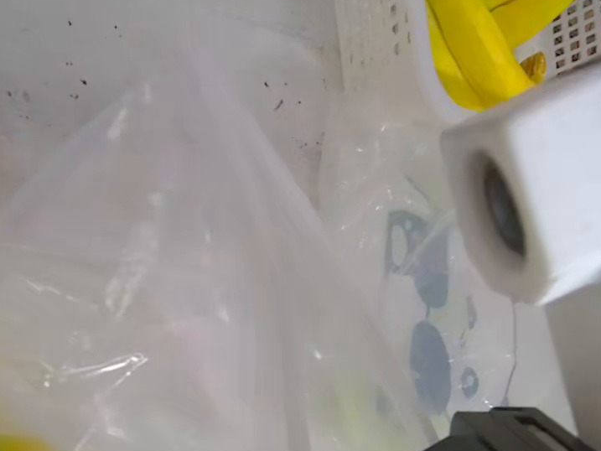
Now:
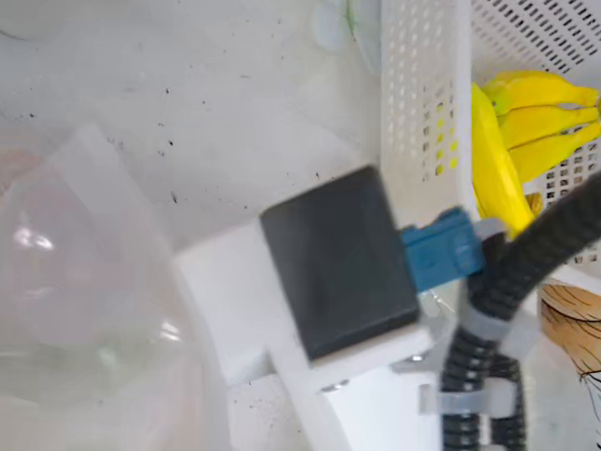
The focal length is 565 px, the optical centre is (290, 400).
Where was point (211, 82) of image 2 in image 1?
[121, 1]
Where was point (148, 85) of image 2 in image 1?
[46, 20]
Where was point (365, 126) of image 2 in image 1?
[317, 16]
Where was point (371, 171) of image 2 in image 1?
moved
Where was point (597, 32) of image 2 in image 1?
out of view
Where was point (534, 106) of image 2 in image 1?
out of view
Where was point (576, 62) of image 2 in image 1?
out of view
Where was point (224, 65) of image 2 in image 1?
out of view
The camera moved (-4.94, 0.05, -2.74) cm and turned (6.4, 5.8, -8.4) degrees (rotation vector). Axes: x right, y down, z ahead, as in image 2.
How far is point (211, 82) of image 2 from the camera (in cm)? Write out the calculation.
Match in image 1: (121, 1)
Lens distortion: small, but non-square pixels can throw off triangulation
Depth by eye ~ 36.4 cm
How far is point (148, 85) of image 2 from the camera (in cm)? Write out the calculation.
Match in image 1: (46, 20)
Lens distortion: small, but non-square pixels can throw off triangulation
Depth by eye ~ 33.4 cm
